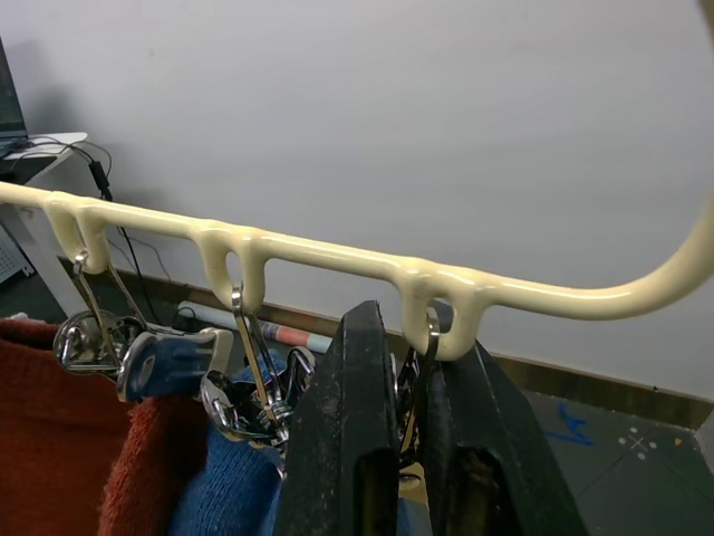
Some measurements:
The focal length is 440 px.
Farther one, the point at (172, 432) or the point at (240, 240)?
the point at (172, 432)
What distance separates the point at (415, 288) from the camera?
~2.9 inches
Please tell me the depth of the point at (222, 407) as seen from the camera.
~3.9 inches
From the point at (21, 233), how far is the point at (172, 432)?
~41.5 inches
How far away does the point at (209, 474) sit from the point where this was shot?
~4.1 inches
